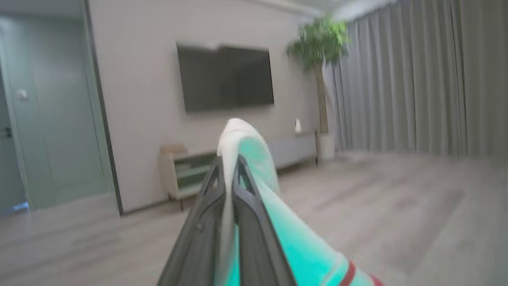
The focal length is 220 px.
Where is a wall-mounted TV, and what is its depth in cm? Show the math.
Position in the image: (225, 72)
Edges: (223, 46), (228, 108)
Size in pixels = √((228 − 223)² + (108 − 46)²) = 62 px
Real size ≈ 68.5 cm
Distance = focal length × real size / size in pixels = 220 × 68.5 / 62 = 243.1 cm
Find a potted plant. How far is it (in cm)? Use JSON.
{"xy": [317, 49], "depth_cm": 284.1}
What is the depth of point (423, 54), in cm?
258.1
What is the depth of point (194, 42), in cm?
226.7
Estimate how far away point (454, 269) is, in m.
0.858
